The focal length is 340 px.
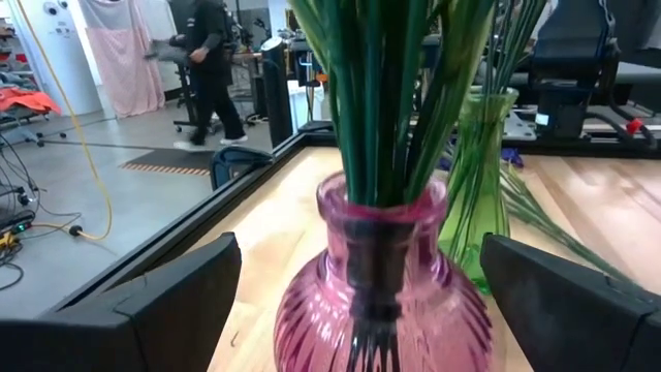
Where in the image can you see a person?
(212,62)

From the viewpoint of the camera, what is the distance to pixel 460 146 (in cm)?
20.8

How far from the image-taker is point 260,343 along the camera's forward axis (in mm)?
192

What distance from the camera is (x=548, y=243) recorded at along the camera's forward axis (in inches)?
10.39

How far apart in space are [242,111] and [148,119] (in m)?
1.538

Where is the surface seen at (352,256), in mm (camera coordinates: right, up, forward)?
(5, -19, 93)

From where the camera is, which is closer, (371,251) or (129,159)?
(371,251)

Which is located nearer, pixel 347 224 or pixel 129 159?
pixel 347 224

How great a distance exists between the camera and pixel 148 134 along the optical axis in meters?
3.900

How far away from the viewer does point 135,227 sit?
200.9 cm

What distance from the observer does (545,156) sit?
0.439 meters

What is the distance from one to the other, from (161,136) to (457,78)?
13.875ft

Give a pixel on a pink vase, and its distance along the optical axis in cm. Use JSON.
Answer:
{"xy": [381, 301], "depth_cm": 9.5}

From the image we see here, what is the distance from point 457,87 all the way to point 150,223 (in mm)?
2281

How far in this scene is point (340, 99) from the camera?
8.5 centimetres

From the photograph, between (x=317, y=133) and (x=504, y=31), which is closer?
(x=504, y=31)

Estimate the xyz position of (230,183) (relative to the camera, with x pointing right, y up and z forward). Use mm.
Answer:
(-110, 6, 360)

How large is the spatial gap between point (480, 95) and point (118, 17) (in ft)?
19.005

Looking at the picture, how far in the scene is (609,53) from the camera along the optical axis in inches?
15.34
